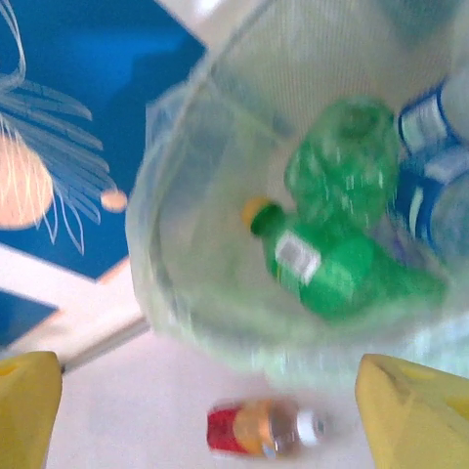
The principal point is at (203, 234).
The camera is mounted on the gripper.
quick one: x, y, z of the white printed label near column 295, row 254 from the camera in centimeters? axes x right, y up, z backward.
(5.9, -1.3, -24.4)
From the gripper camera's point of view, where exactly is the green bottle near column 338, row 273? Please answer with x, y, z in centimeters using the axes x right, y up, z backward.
(7.9, -2.3, -22.5)
